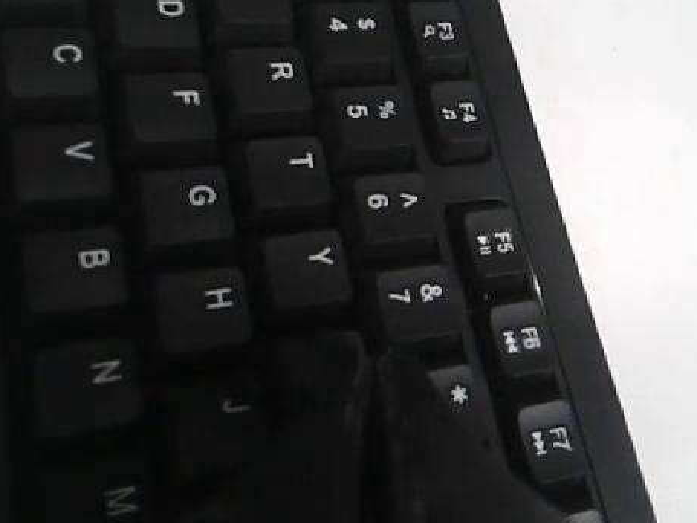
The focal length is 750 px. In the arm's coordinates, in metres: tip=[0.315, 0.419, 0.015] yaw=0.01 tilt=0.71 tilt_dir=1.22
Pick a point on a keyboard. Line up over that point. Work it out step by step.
Keyboard: at (185, 132)
Going straight down, the gripper lands at: (362, 447)
Error right in the picture ≈ -0.032 m
Error up in the picture ≈ 0.052 m
Picture right, in the arm's axes = (cos(yaw), sin(yaw)) = (cos(0.01), sin(0.01)) = (1.000, 0.010)
Picture up, in the arm's axes = (-sin(yaw), cos(yaw)) = (-0.010, 1.000)
Move = error right × picture right + error up × picture up = -0.032 × (1.000, 0.010) + 0.052 × (-0.010, 1.000) = (-0.033, 0.052) m
Goal = tip + move = (0.315, 0.419) + (-0.033, 0.052) = (0.282, 0.471) m
Length of the move = √((-0.033)² + 0.052²) = 0.062 m
Lined up before the move (within 0.02 m)? 0.062 ≥ 0.02, so no
